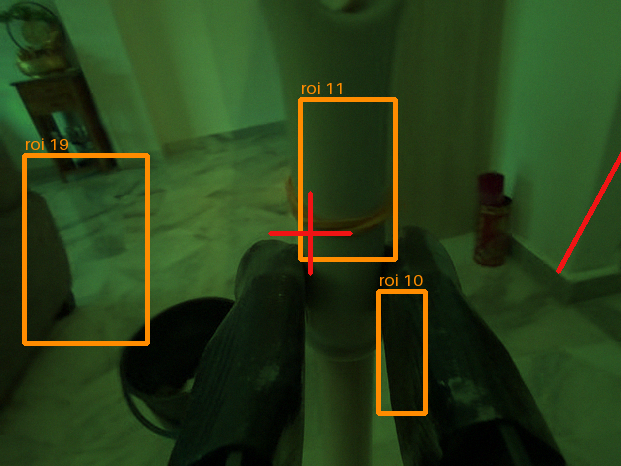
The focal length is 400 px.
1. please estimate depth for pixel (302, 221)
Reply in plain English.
The depth is 83 mm.
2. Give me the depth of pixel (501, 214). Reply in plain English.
Looks like 1204 mm.
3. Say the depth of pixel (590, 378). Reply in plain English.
It's 916 mm away.
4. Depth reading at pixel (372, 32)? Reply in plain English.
I'd estimate 61 mm.
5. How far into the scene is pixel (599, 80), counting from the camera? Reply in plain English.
Somewhere near 876 mm.
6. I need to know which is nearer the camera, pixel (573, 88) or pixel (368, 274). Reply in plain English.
Pixel (368, 274) is nearer the lens.
